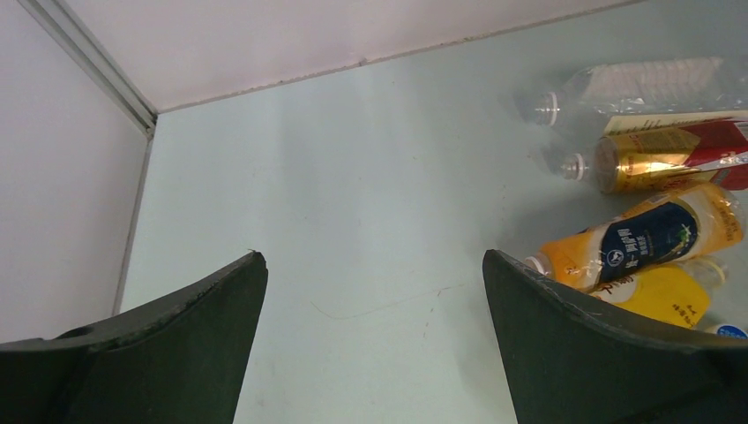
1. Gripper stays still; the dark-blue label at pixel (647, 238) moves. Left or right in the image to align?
left
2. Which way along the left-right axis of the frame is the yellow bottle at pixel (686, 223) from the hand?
right
